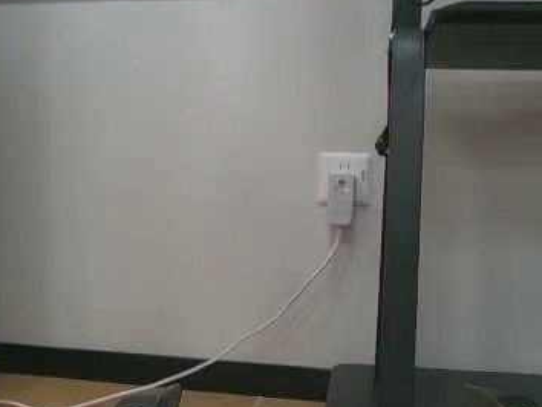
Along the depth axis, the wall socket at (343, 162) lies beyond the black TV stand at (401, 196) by 29.4 cm.
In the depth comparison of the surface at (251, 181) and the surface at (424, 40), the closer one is the surface at (424, 40).
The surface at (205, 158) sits 107.1 cm from the camera.
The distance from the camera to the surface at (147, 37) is 108.3 cm.
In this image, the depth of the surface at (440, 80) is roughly 99.0 cm.
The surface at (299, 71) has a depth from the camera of 103.4 cm.
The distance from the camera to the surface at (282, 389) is 105.1 cm.
